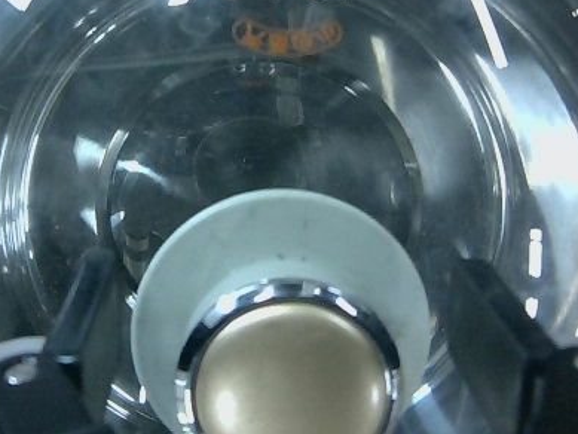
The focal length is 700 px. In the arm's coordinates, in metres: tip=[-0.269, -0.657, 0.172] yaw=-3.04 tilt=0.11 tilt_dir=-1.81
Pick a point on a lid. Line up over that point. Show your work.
Lid: pixel (207, 28)
Going straight down, the gripper lands at: (283, 292)
Gap right in the image ≈ -0.016 m
Gap up in the image ≈ 0.060 m
Image right, in the arm's axes = (cos(yaw), sin(yaw)) = (cos(-3.04), sin(-3.04)) = (-0.995, -0.101)
Image up, in the arm's axes = (-sin(yaw), cos(yaw)) = (0.101, -0.995)
Move = gap right × image right + gap up × image up = -0.016 × (-0.995, -0.101) + 0.060 × (0.101, -0.995) = (0.022, -0.058) m
Target = tip + move = (-0.269, -0.657) + (0.022, -0.058) = (-0.247, -0.715) m
Distance to move = √(0.022² + (-0.058)²) = 0.062 m
Already lined up (within 0.02 m)? 0.062 ≥ 0.02, so no
